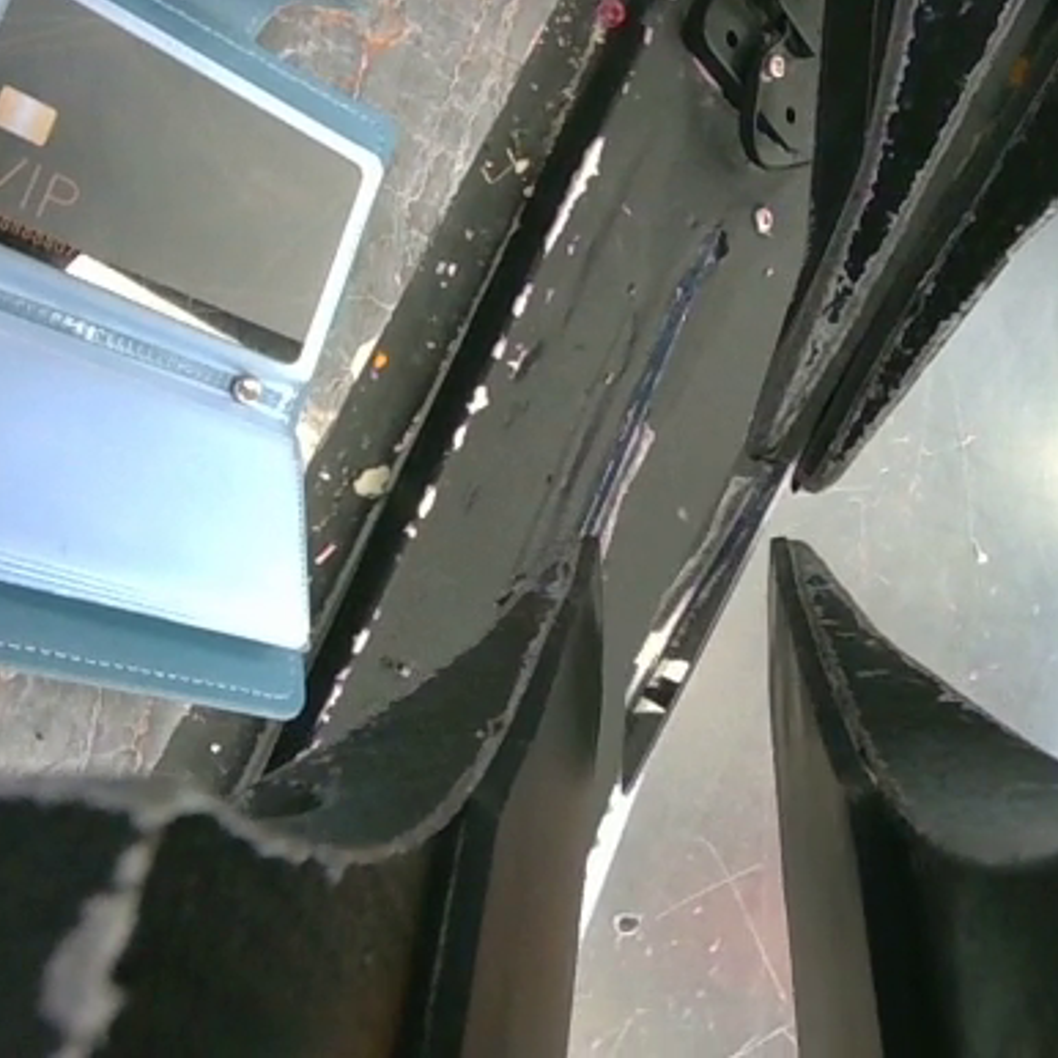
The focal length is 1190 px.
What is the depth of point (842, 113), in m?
0.158
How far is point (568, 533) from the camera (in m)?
0.371
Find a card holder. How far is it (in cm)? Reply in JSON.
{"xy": [69, 475], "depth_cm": 22.5}
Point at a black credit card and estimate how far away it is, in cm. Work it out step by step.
Position in the image: (119, 165)
Edges: (105, 287), (202, 72)
Apparent size = sqrt((202 - 105)^2 + (287 - 72)^2) = 236 px
Real size: about 5.3 cm
Depth = focal length * real size / apparent size = 1190 * 5.3 / 236 = 26.7 cm
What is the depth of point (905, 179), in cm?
12.1
